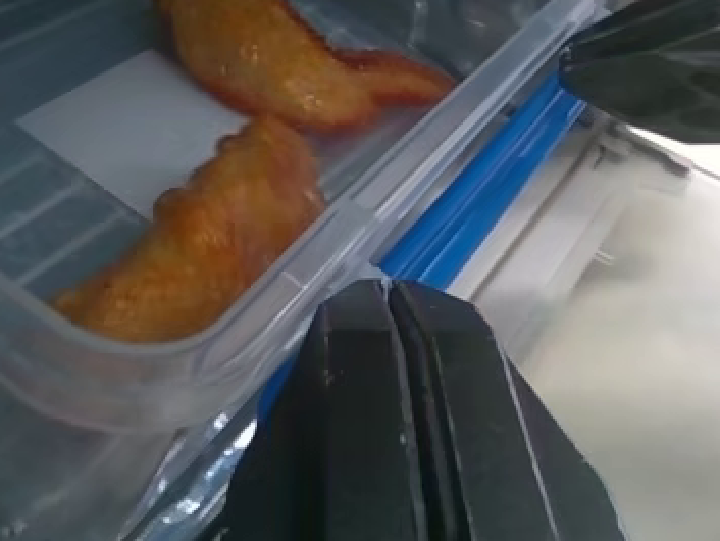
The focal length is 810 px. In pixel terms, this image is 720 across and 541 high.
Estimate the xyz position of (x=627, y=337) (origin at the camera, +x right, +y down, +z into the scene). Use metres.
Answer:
(0.082, 0.021, 0.251)

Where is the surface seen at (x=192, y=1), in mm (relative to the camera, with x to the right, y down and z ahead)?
(-48, -77, 226)

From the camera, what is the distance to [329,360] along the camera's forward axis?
71mm

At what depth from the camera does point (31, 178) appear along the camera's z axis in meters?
0.189

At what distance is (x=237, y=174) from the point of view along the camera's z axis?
0.184m

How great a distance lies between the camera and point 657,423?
230mm

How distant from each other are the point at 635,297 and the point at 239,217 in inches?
5.78

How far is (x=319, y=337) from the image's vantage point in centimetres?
7.5

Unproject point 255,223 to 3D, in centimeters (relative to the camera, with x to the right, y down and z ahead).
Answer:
(-2.3, -1.0, 17.8)

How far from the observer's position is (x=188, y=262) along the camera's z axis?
166 mm

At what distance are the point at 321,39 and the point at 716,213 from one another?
169 mm

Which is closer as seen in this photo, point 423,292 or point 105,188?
point 423,292

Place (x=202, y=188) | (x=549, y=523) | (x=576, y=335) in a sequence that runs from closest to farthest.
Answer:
(x=549, y=523) → (x=202, y=188) → (x=576, y=335)

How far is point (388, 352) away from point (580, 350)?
182 millimetres

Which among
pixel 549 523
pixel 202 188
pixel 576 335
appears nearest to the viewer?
pixel 549 523

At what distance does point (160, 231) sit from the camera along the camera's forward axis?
0.557 ft

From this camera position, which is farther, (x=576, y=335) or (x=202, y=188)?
(x=576, y=335)

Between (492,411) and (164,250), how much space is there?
112 millimetres

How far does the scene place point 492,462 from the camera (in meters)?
0.065

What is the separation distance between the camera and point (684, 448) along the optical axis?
0.225m

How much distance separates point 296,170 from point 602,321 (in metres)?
0.115

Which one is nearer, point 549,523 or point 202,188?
point 549,523

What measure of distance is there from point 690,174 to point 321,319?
0.282m
